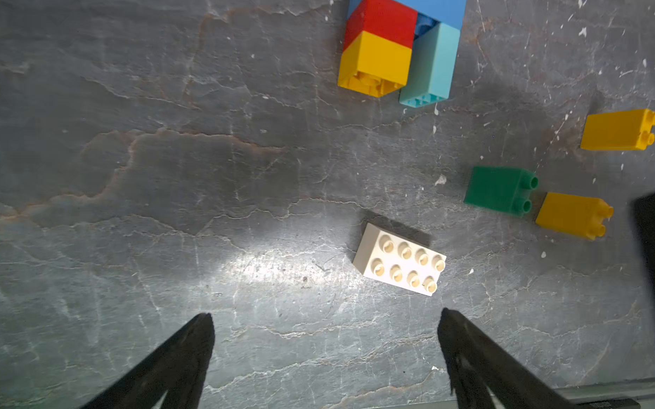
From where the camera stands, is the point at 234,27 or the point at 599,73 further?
the point at 599,73

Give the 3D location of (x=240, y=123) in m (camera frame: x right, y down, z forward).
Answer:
(-0.052, -0.046, 0.139)

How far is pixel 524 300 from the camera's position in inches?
9.78

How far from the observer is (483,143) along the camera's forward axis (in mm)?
199

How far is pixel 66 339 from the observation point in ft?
0.43

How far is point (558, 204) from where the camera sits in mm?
223

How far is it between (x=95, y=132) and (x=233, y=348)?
14.3 cm

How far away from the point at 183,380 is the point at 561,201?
0.31 metres

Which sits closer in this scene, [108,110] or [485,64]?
[108,110]

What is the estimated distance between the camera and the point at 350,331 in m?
0.19

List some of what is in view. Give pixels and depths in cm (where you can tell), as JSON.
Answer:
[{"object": "white brick", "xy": [400, 260], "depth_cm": 16.8}, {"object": "yellow brick", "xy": [620, 130]}, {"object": "build", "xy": [399, 48], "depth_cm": 12.9}, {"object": "green brick", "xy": [499, 190], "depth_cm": 17.6}]

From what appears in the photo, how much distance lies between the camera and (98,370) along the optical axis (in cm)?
13.8

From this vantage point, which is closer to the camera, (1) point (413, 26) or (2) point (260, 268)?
(1) point (413, 26)

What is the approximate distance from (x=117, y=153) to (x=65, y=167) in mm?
24

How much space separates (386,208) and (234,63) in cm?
13.4

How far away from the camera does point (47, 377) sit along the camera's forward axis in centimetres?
13.2

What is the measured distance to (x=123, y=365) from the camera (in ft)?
0.47

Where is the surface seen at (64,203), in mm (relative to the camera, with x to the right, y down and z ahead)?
(-135, 0, 121)
